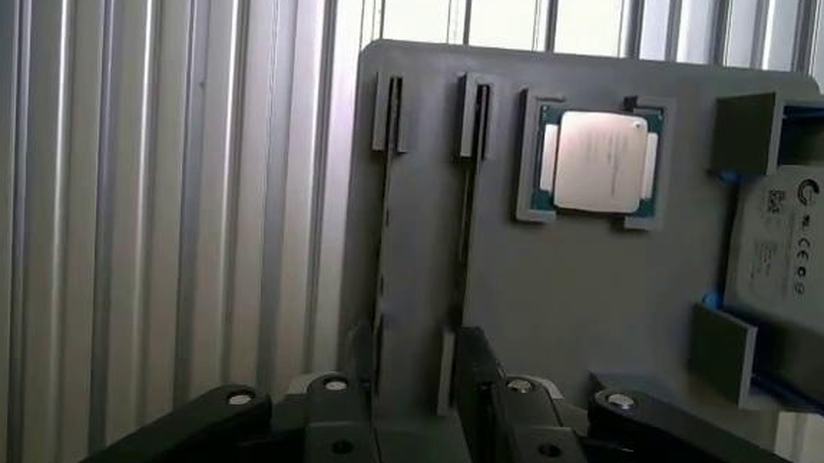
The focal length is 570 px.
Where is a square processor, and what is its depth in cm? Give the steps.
Position in the image: (604, 152)
Edge pixels: (544, 156), (651, 167)
Apparent span = √((651 - 544)² + (167 - 156)²) = 108 px
Physical span ≈ 4.6 cm
Depth = focal length · physical span / apparent span = 570 · 4.6 / 108 = 24.3 cm
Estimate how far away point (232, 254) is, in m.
0.265
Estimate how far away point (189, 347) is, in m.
0.267
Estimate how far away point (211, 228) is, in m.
0.265
